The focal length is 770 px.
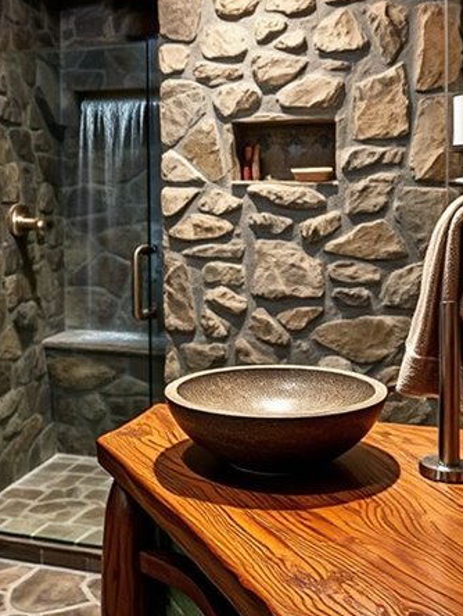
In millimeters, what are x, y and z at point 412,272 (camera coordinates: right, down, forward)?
(721, -144, 3105)

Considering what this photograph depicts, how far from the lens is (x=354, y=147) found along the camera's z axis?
3.09m

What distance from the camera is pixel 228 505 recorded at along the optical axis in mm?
1425

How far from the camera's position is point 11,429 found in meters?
3.69

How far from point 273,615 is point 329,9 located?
8.43 feet

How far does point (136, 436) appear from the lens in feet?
6.04

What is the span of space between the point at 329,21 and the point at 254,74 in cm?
37

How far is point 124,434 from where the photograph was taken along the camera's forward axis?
6.09 feet

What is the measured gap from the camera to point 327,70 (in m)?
3.09

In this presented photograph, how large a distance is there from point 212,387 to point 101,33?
119 inches

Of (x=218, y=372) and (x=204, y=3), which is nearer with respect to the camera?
(x=218, y=372)

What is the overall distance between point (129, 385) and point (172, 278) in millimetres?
603

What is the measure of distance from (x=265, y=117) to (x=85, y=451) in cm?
192

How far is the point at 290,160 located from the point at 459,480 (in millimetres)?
2056

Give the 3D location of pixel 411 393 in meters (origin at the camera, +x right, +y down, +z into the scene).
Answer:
(0.38, 0.18, 1.65)

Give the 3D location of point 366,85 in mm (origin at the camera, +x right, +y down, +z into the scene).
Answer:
(541, -891, 3052)

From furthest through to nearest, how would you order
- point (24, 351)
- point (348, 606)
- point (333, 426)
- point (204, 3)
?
point (24, 351) → point (204, 3) → point (333, 426) → point (348, 606)

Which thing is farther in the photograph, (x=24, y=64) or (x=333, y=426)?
(x=24, y=64)

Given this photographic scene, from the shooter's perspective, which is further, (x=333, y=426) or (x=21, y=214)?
(x=21, y=214)

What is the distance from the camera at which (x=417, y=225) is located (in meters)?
3.07

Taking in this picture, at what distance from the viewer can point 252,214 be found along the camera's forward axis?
127 inches

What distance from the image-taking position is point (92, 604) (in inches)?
111

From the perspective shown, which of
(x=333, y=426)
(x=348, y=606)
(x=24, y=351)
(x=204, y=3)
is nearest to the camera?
(x=348, y=606)
